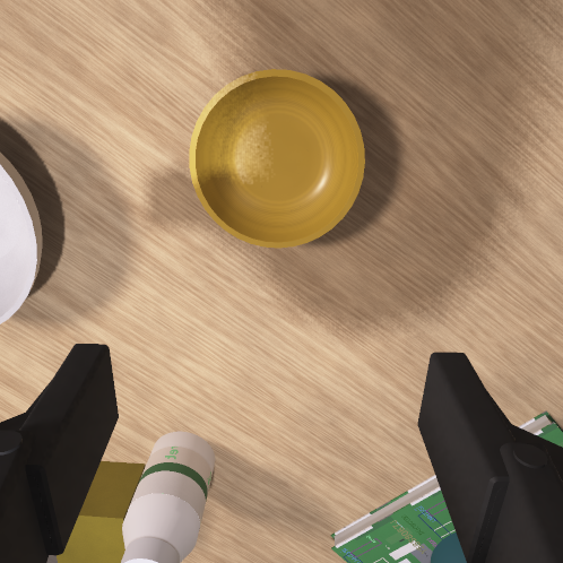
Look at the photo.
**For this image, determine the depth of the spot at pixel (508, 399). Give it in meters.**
The depth is 0.324 m.

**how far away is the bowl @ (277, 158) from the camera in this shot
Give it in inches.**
10.6 in or so.

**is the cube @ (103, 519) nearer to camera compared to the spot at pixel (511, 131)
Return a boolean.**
False

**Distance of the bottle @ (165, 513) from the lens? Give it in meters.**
The depth is 0.285 m.

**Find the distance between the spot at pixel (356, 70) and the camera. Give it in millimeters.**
Estimated at 256 mm.

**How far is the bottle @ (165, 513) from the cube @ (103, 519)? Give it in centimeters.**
That's roughly 5.7 cm.

